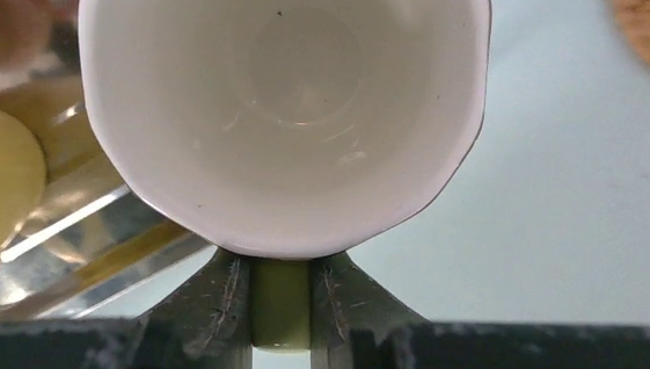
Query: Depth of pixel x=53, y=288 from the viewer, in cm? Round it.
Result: Around 24 cm.
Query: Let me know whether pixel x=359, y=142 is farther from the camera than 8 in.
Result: No.
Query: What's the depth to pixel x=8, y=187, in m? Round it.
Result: Looks like 0.19 m.
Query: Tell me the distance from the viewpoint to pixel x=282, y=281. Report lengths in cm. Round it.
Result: 11 cm or so.
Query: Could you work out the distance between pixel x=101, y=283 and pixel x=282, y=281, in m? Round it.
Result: Just about 0.17 m.
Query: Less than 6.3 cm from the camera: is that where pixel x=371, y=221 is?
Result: No.
